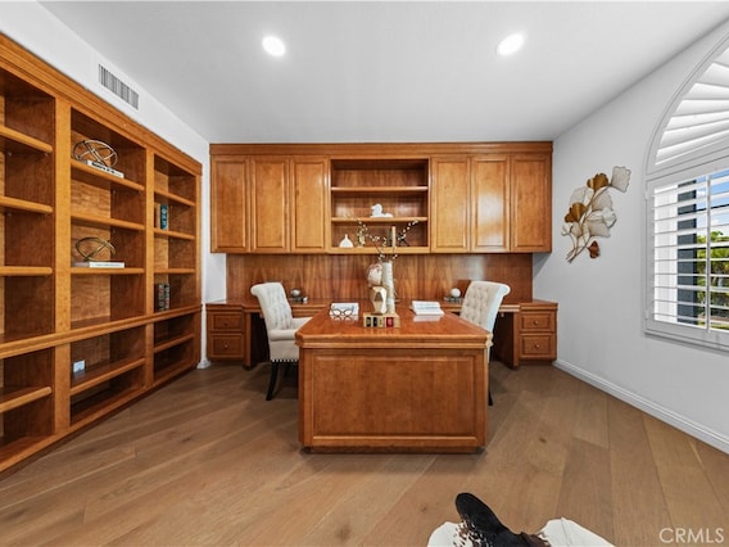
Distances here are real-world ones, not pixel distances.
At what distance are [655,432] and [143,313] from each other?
13.3ft

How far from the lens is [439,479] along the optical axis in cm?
157

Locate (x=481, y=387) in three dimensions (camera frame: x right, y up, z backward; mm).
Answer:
(697, -670, -1698)

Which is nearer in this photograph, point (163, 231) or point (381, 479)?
point (381, 479)

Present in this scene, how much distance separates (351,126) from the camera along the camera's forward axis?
3065mm

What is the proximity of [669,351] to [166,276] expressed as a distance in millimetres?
4608

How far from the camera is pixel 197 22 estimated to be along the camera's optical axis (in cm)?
178

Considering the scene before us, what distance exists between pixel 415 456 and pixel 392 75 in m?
2.71

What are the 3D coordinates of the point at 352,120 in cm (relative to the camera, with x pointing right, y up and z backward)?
(-12, 157, -293)

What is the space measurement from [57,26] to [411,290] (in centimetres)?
373

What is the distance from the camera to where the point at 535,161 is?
347 cm

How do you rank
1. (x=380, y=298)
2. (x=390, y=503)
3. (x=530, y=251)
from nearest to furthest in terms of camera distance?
(x=390, y=503) < (x=380, y=298) < (x=530, y=251)

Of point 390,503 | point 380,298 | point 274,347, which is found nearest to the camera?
point 390,503

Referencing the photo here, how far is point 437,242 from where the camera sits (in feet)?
11.5

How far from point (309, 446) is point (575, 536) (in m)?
1.31

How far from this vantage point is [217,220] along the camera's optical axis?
11.6 ft

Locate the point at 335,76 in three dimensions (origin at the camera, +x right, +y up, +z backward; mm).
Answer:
(-226, 1557, -2262)

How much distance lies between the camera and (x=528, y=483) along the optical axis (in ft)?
5.04

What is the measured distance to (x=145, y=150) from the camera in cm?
252

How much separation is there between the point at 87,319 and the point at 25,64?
1.71 meters

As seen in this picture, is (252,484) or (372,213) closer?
(252,484)

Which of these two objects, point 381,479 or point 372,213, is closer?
point 381,479

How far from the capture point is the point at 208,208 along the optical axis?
3.48 m
